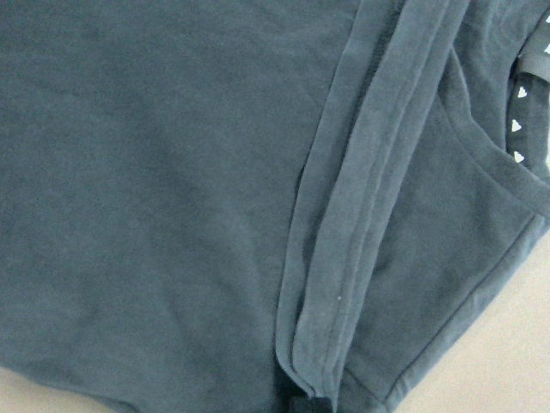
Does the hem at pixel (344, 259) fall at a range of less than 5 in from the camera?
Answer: Nope.
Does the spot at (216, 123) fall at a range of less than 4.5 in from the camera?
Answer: Nope.
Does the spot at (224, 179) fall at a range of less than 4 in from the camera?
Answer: Nope.
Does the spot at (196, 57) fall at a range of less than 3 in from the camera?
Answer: Nope.
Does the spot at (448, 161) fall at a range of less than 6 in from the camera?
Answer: Nope.
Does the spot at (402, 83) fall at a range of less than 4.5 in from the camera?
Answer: Nope.
